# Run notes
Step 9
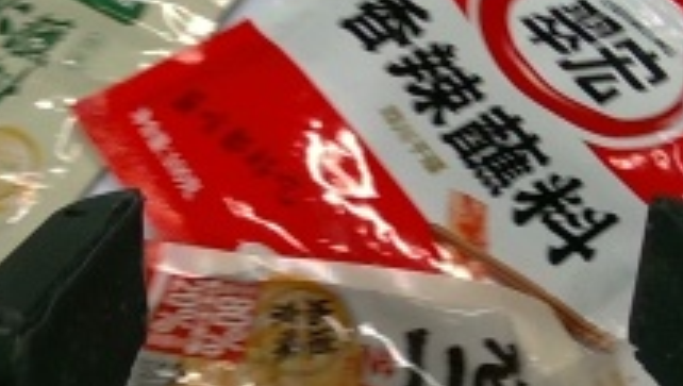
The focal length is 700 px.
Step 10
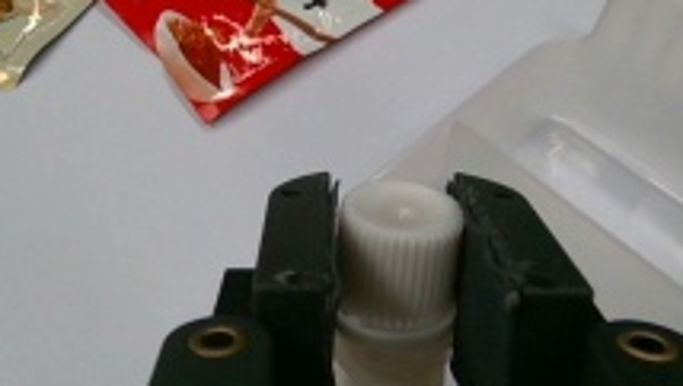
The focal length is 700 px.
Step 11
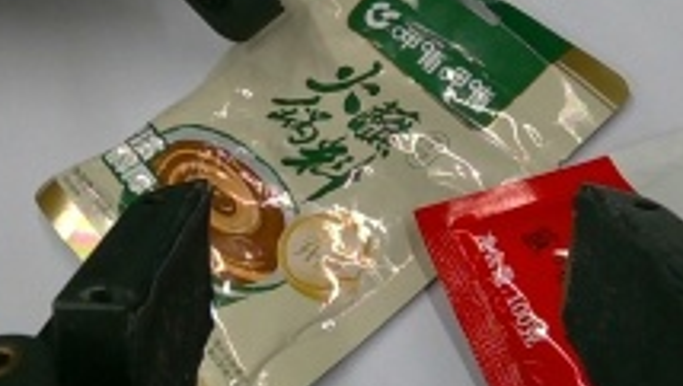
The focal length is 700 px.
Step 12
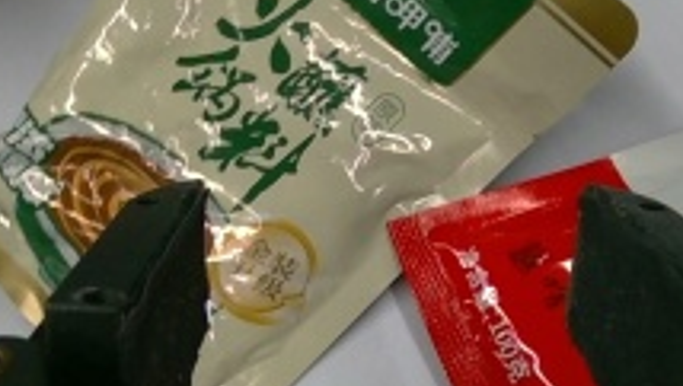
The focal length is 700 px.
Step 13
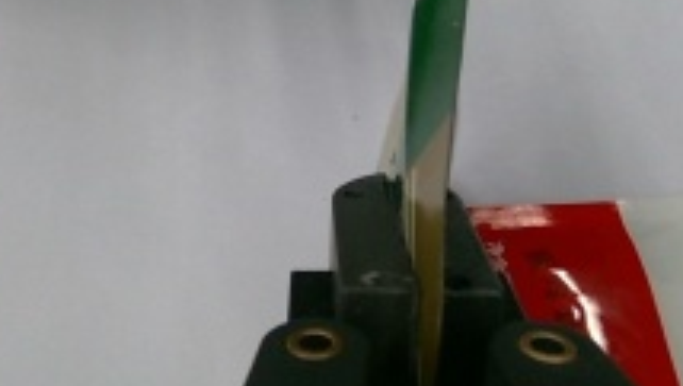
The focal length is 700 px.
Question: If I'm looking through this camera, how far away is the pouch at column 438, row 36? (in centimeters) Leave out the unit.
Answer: 8.5

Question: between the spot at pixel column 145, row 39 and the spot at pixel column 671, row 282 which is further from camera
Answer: spot at pixel column 145, row 39

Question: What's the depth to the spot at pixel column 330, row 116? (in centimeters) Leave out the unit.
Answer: 29.3

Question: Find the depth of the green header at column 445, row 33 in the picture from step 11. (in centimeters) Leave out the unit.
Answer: 25.6

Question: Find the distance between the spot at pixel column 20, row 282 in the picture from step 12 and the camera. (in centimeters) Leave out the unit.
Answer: 20.6

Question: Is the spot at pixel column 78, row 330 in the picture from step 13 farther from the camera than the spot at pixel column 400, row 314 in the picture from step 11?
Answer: yes

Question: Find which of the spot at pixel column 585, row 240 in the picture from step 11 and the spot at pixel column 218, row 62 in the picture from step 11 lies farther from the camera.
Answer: spot at pixel column 218, row 62 in the picture from step 11

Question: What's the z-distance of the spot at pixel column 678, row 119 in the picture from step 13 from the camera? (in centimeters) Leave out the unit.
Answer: 28.4

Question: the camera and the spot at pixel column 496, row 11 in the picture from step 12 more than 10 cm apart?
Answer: yes

